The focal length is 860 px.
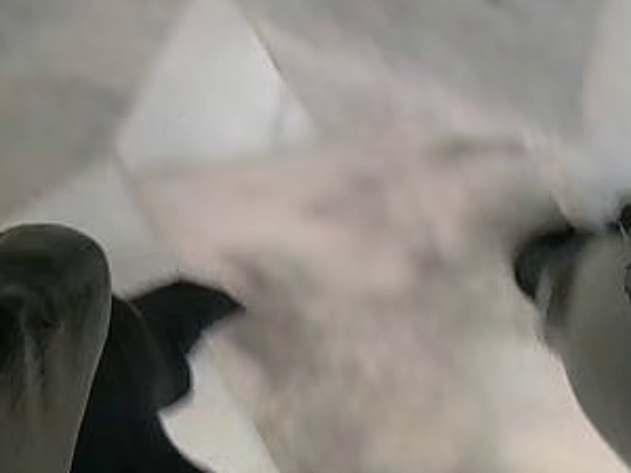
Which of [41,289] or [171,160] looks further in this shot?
[171,160]

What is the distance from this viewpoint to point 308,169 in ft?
2.25

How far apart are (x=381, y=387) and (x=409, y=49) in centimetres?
26.7

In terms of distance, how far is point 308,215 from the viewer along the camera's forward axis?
0.69 m

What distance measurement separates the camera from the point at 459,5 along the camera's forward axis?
0.65m

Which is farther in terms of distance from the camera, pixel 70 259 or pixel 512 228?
pixel 512 228

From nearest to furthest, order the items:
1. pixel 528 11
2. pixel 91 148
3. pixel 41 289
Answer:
1. pixel 41 289
2. pixel 528 11
3. pixel 91 148

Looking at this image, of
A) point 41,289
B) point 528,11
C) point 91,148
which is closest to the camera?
point 41,289

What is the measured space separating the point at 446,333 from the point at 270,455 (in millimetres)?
180

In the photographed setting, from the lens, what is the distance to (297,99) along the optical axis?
68.5 centimetres

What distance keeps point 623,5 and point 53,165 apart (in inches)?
19.07

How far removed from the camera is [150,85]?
714 millimetres

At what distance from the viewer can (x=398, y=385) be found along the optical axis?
682mm

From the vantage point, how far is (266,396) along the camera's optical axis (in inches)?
27.92

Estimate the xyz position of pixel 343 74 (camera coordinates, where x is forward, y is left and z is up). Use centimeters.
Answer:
(67.6, -2.3, 12.8)

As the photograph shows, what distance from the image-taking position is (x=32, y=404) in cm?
7.6

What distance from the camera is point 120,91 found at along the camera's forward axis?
2.374 feet

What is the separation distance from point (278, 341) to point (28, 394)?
2.073 feet

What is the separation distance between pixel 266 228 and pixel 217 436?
180 millimetres

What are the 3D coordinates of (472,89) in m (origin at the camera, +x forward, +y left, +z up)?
(0.653, -0.120, 0.112)

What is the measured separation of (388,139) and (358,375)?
0.19m

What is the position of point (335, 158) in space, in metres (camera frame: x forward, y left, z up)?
(0.681, -0.016, 0.062)
